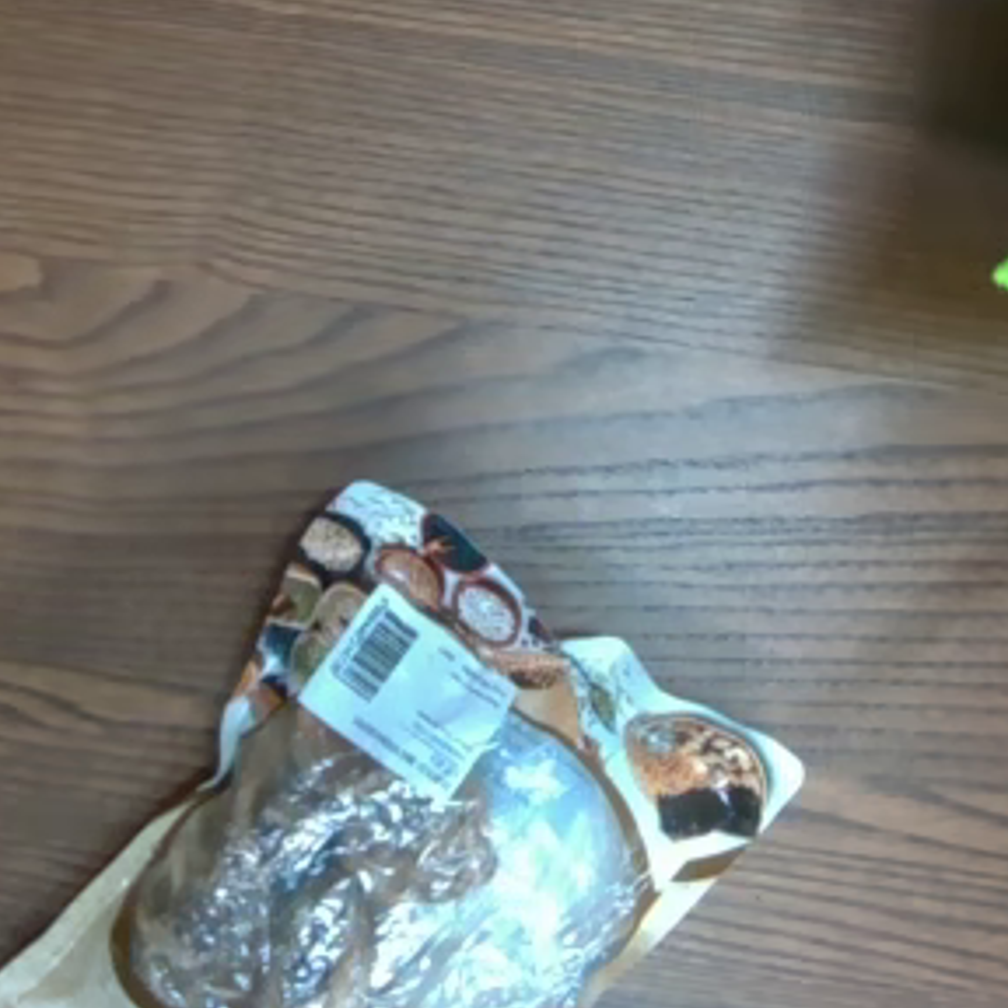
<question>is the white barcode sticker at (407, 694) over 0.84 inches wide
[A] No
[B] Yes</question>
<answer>B</answer>
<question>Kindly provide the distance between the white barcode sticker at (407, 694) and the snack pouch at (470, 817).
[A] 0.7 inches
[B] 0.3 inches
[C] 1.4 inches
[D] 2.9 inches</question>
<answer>C</answer>
